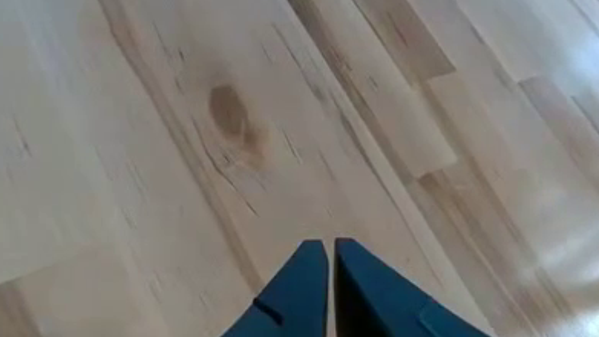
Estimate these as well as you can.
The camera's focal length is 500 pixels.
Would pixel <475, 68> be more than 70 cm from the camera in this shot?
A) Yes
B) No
B
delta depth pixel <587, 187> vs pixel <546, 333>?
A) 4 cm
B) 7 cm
B
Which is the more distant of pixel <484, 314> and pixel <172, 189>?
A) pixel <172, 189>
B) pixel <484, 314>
B
